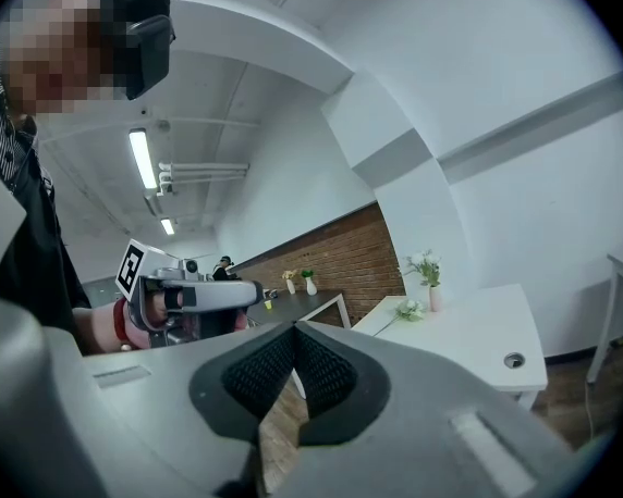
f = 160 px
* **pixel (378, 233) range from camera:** 1249 millimetres
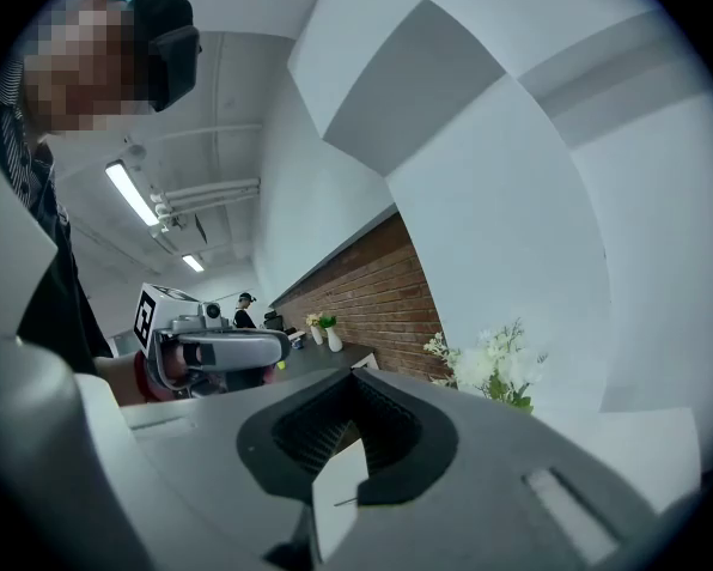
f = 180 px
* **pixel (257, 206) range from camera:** 2200 millimetres
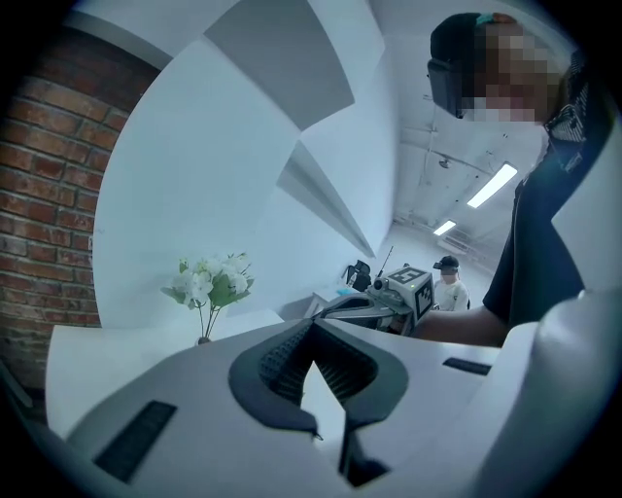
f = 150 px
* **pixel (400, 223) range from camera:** 4738 millimetres
